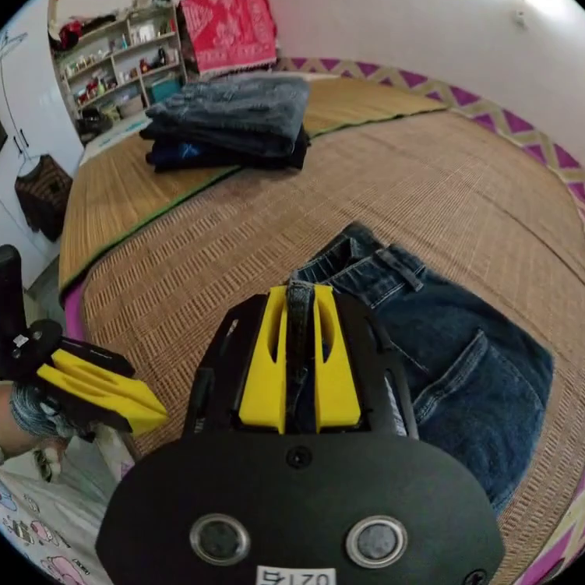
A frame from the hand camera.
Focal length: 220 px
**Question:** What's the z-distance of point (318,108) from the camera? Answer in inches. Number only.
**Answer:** 29.1

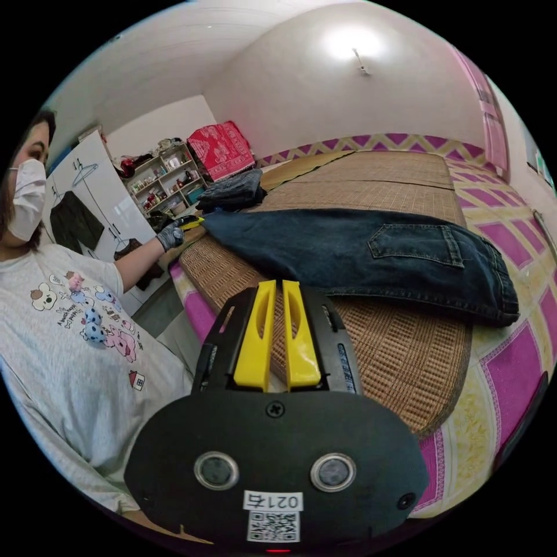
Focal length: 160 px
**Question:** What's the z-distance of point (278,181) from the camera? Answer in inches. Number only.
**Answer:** 45.0

